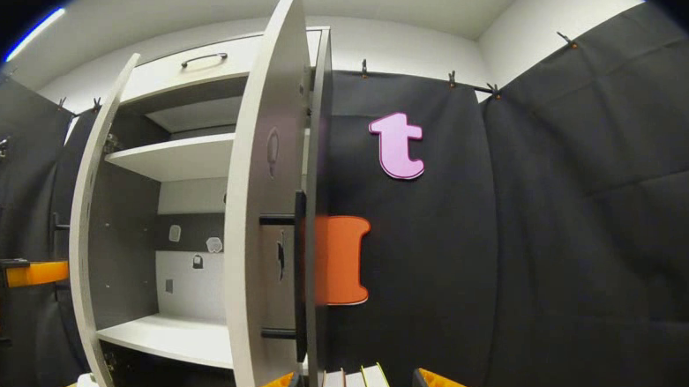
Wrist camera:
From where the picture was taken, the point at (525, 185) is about 648 mm away.
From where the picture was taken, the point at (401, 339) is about 602 mm away.
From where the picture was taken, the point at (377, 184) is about 707 mm away.
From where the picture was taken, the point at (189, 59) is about 428 mm away.
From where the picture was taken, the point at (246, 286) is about 134 mm away.
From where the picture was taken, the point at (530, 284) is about 561 mm away.
